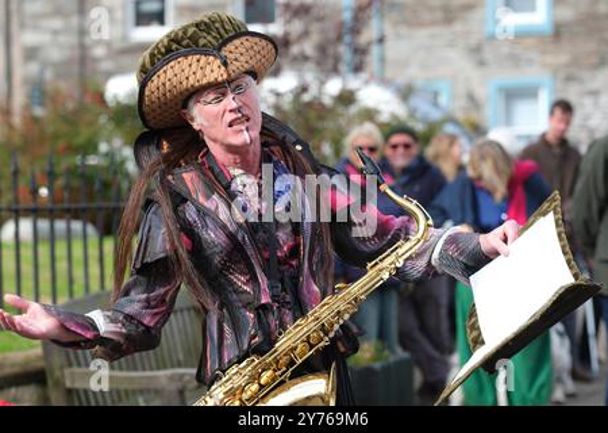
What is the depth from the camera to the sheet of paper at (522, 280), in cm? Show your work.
Opposite edges: (552, 211), (488, 349)
Real size across the line of sight ≈ 39.1 cm
Apparent size = √((552 − 488)² + (349 − 211)²) = 152 px
Focal length ≈ 2310 px
Distance from the camera = focal length × real size / apparent size = 2310 × 39.1 / 152 = 594.2 cm
